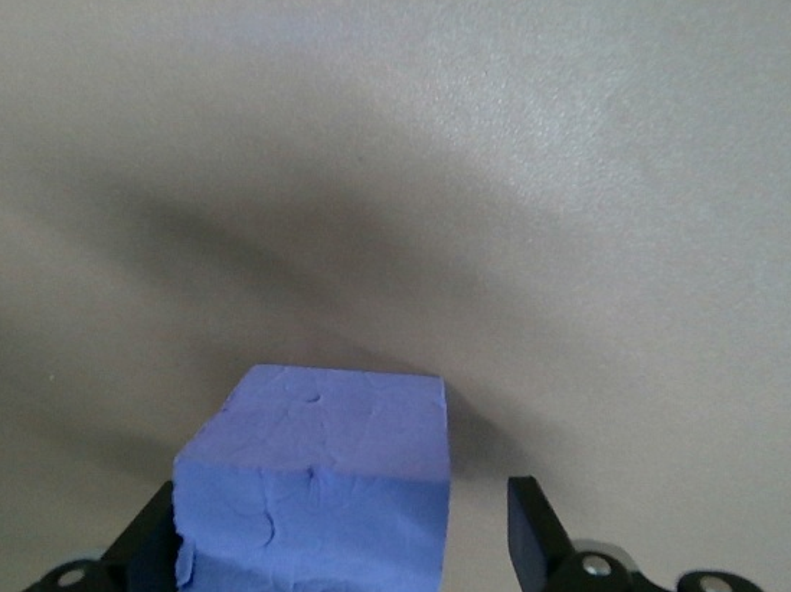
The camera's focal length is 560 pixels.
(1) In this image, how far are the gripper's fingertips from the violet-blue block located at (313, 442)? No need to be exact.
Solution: 0.04 meters
